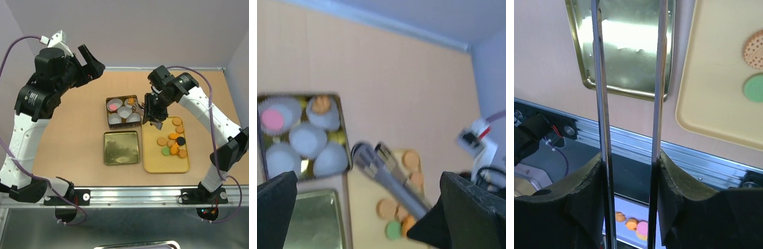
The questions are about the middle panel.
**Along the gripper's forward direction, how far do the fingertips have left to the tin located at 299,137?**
0.268 m

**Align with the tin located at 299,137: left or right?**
Left

